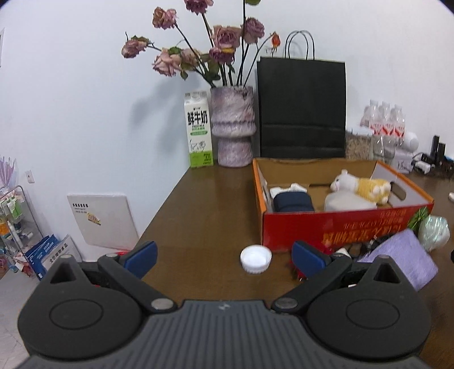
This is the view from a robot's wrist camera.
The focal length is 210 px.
Prompt: Measure the width of the white cap at (255, 260) from the image. Tell me briefly.
Response: 4.2 centimetres or so.

Prompt: So how far is the red cardboard box at (340, 224) from the milk carton at (199, 130)? Tell me briefly.
Response: roughly 48.4 centimetres

Prompt: I need the actual distance from the black paper bag at (302, 108) to the plush cat at (360, 186), not the on-screen one. Tell me briefly.
Response: roughly 29.2 centimetres

